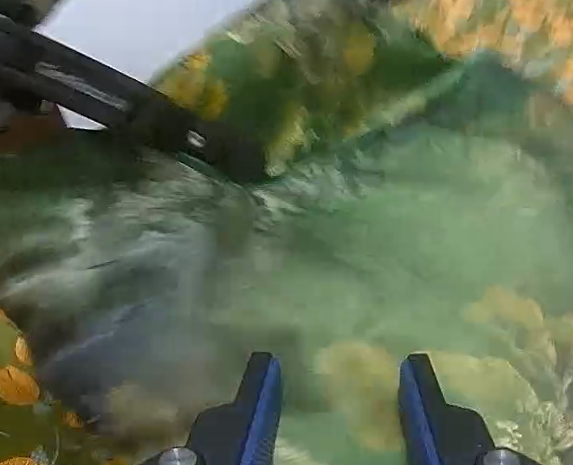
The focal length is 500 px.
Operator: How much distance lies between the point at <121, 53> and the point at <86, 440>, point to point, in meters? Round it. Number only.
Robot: 1.71
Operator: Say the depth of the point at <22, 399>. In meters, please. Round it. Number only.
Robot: 0.31
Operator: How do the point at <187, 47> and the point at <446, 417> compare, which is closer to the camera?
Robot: point at <446, 417>
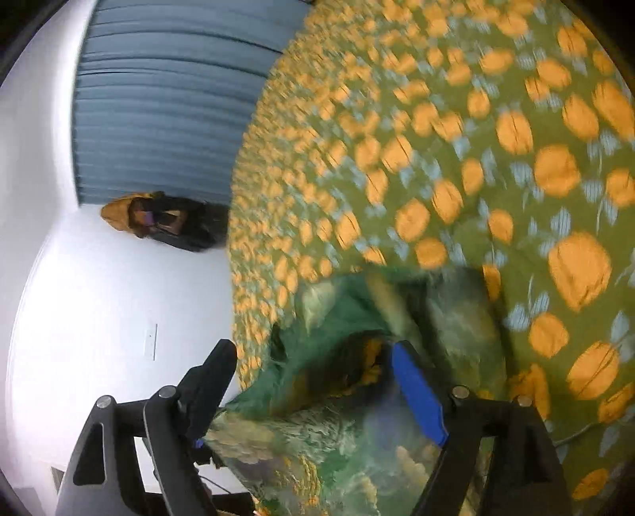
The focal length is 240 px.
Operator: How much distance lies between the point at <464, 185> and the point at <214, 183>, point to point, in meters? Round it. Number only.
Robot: 2.67
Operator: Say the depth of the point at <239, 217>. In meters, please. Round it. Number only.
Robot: 1.02
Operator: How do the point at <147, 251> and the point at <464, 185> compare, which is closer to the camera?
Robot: point at <464, 185>
